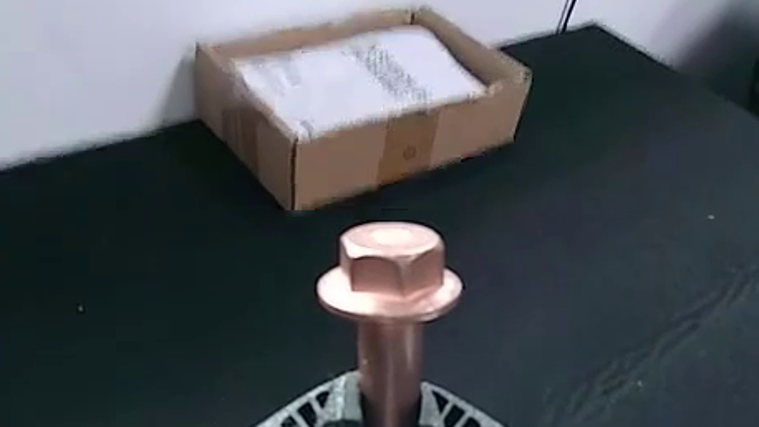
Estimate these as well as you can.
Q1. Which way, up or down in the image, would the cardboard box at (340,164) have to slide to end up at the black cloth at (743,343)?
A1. down

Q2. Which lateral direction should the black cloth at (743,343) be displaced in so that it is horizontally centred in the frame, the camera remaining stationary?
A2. left

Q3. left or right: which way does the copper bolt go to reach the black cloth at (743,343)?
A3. right

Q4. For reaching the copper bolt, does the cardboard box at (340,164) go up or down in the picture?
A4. down

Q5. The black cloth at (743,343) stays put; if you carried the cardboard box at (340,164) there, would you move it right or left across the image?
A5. right

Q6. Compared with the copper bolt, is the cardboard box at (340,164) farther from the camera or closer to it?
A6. farther

